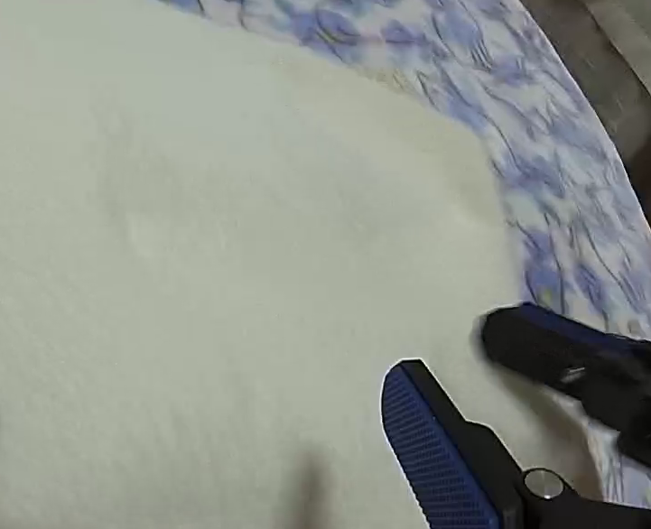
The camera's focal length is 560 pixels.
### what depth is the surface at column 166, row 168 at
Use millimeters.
~176 mm.

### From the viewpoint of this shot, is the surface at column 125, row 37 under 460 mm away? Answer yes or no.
Yes.

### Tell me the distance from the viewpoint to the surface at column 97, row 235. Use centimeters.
~14.9 cm.

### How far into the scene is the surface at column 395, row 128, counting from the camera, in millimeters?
~283 mm.

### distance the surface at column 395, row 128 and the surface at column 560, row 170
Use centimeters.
~24.4 cm.

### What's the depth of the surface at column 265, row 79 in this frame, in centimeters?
~24.6 cm.

